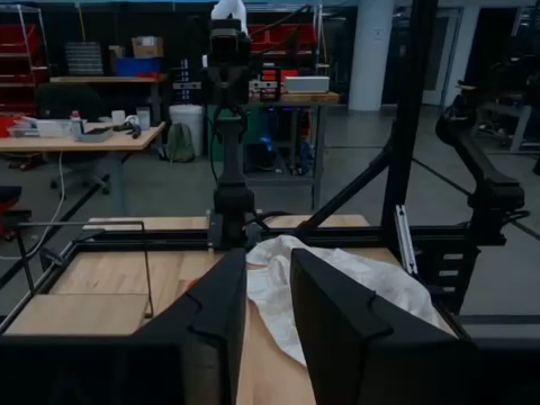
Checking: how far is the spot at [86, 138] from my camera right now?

210.5 centimeters

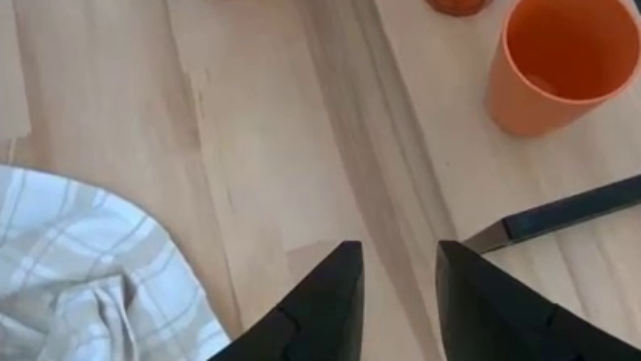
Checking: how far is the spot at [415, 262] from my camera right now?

40.9 centimeters

